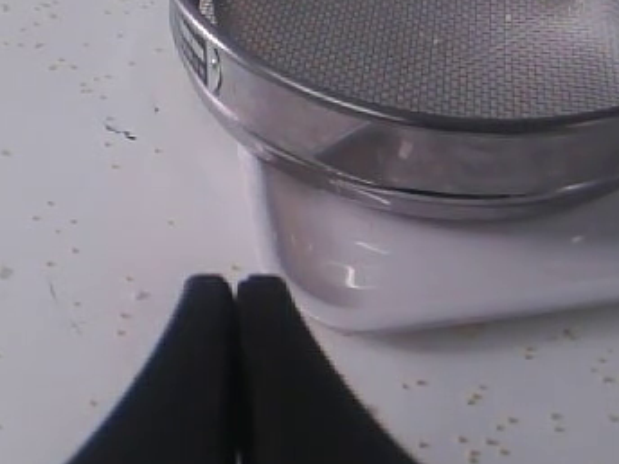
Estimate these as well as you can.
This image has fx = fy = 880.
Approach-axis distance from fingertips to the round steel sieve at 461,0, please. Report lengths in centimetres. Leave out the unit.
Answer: 24.2
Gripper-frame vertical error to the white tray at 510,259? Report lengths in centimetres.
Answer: down by 7.1
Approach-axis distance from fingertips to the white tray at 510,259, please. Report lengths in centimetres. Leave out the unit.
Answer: 14.3
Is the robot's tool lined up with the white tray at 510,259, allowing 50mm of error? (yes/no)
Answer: No.
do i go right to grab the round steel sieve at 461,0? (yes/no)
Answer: Yes.
